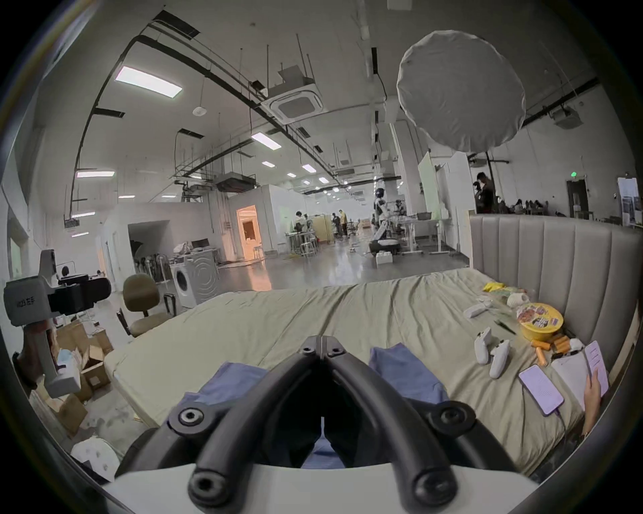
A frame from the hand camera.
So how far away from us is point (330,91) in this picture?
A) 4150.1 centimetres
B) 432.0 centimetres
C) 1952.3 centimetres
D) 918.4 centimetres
B)
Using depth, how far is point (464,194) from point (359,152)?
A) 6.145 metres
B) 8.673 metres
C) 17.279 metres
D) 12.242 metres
A)
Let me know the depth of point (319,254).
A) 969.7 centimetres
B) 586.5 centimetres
B)
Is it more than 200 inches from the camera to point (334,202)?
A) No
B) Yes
B)
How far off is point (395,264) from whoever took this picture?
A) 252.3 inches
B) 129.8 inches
B)
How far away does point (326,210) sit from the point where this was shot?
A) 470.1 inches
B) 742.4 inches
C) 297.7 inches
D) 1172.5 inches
C)
